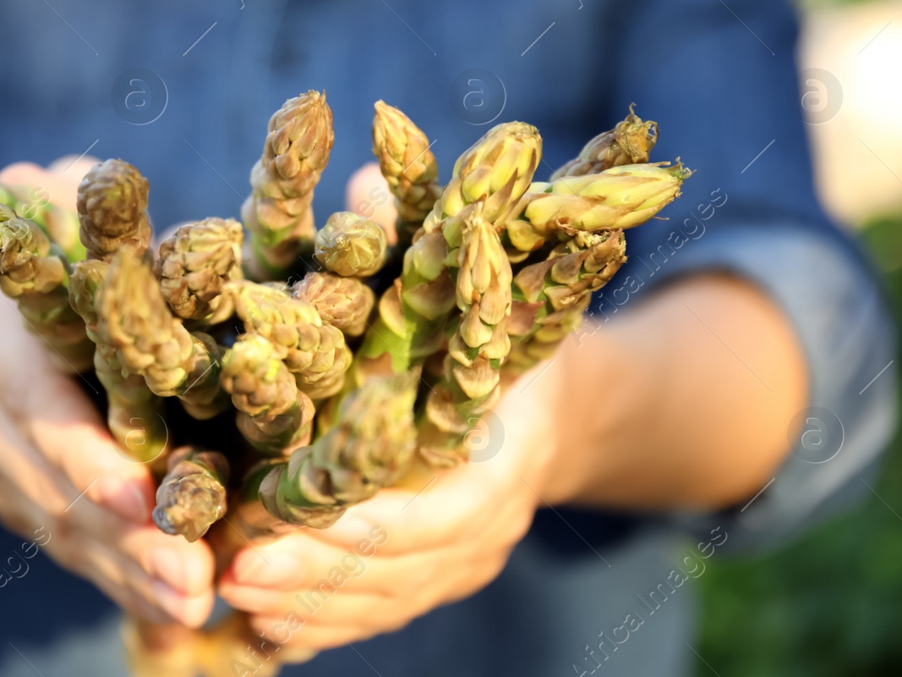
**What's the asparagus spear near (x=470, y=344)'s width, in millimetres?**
13

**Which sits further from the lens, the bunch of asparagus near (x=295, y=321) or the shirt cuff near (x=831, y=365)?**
shirt cuff

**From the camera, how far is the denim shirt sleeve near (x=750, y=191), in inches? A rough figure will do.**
20

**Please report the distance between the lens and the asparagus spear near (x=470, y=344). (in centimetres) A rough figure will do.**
30

